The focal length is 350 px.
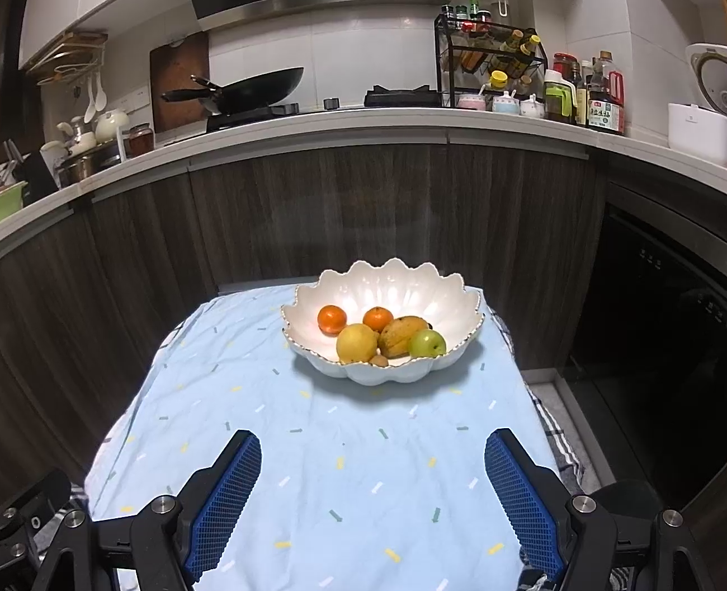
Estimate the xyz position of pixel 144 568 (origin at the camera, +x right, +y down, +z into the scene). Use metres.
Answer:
(-0.046, 0.054, 0.043)

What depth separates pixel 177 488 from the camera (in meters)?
0.29

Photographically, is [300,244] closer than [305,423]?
No

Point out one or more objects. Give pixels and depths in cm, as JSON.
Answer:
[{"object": "yellow fruit", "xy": [357, 343], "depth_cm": 42.9}, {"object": "wok", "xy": [250, 86], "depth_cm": 78.8}, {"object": "white counter", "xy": [368, 122], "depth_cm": 64.0}, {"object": "mango", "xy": [401, 335], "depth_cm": 45.3}, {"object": "green apple", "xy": [428, 343], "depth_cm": 42.2}, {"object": "bottle rack", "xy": [491, 66], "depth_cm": 92.4}]

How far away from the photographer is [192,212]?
2.465ft

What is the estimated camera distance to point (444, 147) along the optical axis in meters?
0.68

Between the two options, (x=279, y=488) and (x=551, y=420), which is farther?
(x=551, y=420)

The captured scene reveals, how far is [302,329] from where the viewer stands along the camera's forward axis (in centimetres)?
49.5

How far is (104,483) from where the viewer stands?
28.0cm

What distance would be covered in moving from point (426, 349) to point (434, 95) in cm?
72.3

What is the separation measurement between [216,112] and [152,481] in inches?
39.35

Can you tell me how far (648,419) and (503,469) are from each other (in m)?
0.74

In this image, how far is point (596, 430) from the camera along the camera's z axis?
71.4 cm

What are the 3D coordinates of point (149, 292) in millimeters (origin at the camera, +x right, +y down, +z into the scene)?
(-615, -25, 855)

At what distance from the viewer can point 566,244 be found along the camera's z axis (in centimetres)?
77.0

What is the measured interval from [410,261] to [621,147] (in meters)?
0.57

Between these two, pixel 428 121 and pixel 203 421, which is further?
pixel 428 121

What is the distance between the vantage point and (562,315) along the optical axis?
2.861 ft
